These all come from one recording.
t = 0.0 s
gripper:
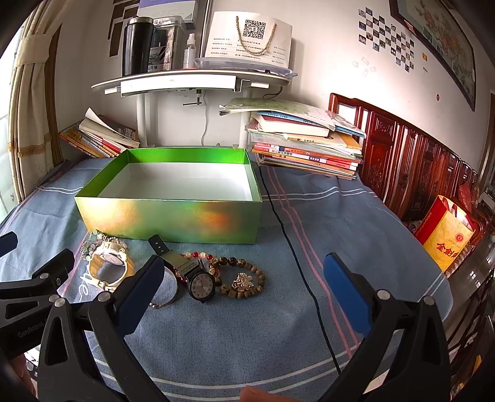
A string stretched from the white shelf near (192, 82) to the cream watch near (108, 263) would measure 335 millimetres.
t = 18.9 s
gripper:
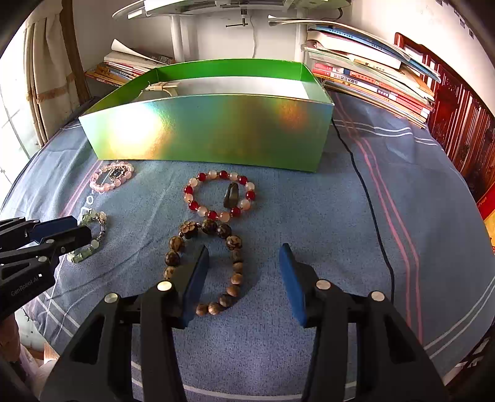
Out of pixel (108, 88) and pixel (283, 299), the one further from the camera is pixel (108, 88).
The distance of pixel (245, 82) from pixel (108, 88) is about 508 millimetres.
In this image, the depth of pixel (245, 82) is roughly 281 millimetres.
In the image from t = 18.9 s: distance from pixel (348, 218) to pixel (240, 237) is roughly 90 millimetres
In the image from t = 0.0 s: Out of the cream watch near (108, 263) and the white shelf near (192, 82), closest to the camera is the cream watch.
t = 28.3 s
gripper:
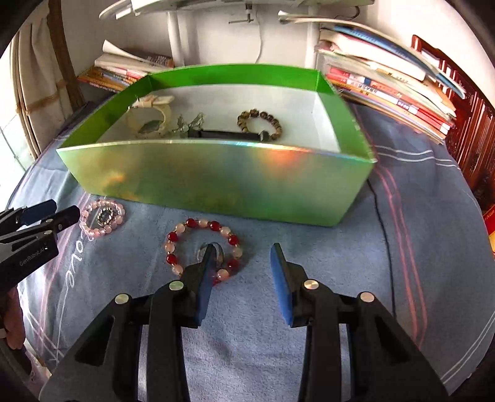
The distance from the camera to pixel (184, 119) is 247 millimetres.
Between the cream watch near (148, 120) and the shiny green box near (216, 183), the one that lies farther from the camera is the cream watch.
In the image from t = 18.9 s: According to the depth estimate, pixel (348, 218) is 142 millimetres from the camera.
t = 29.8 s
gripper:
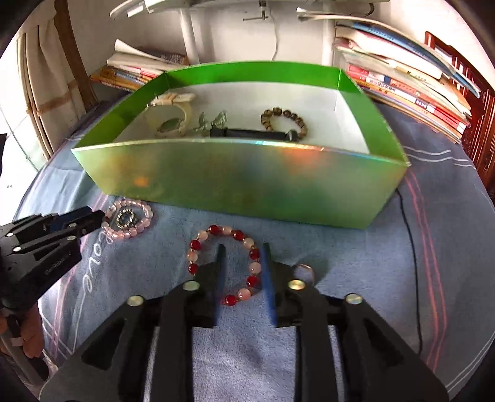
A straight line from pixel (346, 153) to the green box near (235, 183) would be 67 millimetres long.
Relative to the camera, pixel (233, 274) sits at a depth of 124 millimetres.
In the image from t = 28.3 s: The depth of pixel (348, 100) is 270 millimetres.
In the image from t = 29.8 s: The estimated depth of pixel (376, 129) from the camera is 112 millimetres.
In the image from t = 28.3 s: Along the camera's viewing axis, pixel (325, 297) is 65 millimetres out.
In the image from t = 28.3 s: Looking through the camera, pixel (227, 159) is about 103 millimetres away.
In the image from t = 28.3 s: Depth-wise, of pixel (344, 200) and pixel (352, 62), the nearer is pixel (344, 200).
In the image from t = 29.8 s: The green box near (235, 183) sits 118 millimetres from the camera.
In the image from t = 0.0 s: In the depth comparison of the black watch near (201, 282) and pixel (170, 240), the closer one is the black watch near (201, 282).
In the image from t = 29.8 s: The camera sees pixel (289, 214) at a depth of 134 millimetres.
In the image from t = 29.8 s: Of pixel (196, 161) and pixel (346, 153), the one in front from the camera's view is pixel (346, 153).
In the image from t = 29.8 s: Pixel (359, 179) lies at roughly 91 millimetres from the camera.
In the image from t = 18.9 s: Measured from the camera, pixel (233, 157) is 174 millimetres away.
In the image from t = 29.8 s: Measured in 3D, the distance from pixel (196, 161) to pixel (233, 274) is 78 millimetres.
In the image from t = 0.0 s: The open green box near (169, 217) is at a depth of 224 millimetres.
